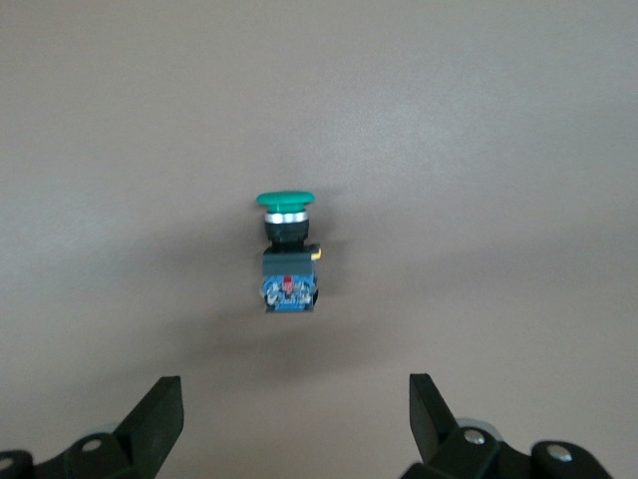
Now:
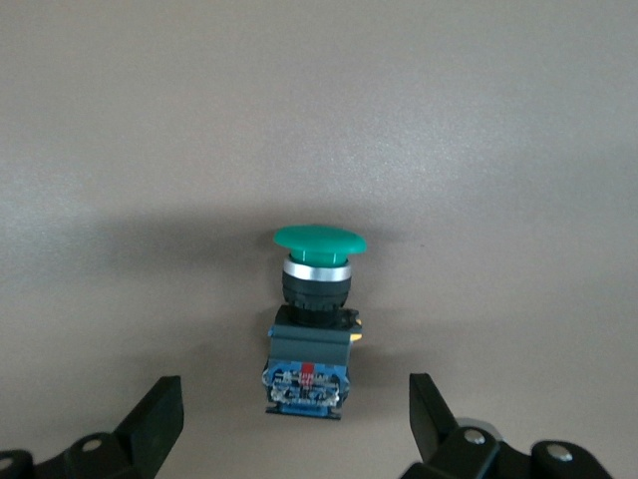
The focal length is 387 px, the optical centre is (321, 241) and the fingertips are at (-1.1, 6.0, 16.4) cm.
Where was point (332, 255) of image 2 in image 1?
[294, 205]
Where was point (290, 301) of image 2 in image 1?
[271, 240]
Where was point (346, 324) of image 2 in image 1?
[310, 249]
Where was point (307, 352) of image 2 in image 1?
[286, 269]
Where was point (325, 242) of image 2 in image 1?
[289, 198]
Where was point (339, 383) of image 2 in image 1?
[309, 287]
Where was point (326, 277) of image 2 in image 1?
[292, 220]
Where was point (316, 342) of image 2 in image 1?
[291, 262]
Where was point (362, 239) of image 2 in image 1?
[312, 193]
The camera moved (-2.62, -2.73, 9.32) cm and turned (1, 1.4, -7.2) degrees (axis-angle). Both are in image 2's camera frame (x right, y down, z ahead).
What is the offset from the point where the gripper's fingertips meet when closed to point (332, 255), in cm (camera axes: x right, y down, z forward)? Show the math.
In image 1: (294, 205)
Lens distortion: small
Corrected for the turn = (294, 205) rotated by (-1, -1.4, 7.2) degrees = (289, 208)
Shift in y = 208 - 255 = -47 px
Pixels from centre = 208 - 241 = -33 px
Depth = (focal length * move down - pixels from centre * move ahead) / shift = (387 * (-2.73) - (-33) * 9.32) / (-47) = (-1056.51 - (-307.56)) / (-47) = -748.95 / (-47) = 15.9 cm
Right of the camera = (x - centre x) * depth / focal length = (332 - 321) * 15.9 / 387 = 0.5 cm
Down from the camera = (y - centre y) * depth / focal length = (255 - 241) * 15.9 / 387 = 0.6 cm
From the fingertips = (right, down, depth) - fingertips = (0.5, 0.6, 15.9) - (-1.1, 6.0, 16.4) = (1.6, -5.4, -0.5) cm
Between the fingers? no
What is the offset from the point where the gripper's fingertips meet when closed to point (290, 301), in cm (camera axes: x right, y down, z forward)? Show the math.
In image 1: (271, 240)
Lens distortion: small
Corrected for the turn = (271, 240) rotated by (-1, -1.4, 7.2) degrees = (261, 240)
Shift in y = 240 - 301 = -61 px
Pixels from centre = 240 - 241 = -1 px
Depth = (focal length * move down - pixels from centre * move ahead) / shift = (387 * (-2.73) - (-1) * 9.32) / (-61) = (-1056.51 - (-9.32)) / (-61) = -1047.19 / (-61) = 17.2 cm
Right of the camera = (x - centre x) * depth / focal length = (290 - 321) * 17.2 / 387 = -1.4 cm
Down from the camera = (y - centre y) * depth / focal length = (301 - 241) * 17.2 / 387 = 2.7 cm
From the fingertips = (right, down, depth) - fingertips = (-1.4, 2.7, 17.2) - (-1.1, 6.0, 16.4) = (-0.3, -3.3, 0.8) cm
Between the fingers? no
